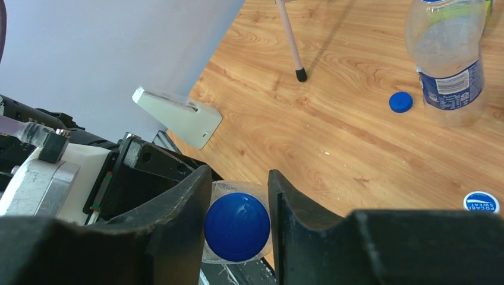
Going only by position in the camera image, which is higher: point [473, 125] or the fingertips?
Point [473, 125]
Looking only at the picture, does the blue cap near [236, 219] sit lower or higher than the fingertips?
Lower
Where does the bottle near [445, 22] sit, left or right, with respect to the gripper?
Right
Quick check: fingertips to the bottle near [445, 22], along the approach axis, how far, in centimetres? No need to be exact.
Approximately 11 centimetres
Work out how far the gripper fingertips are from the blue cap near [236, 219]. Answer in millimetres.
Approximately 46 millimetres
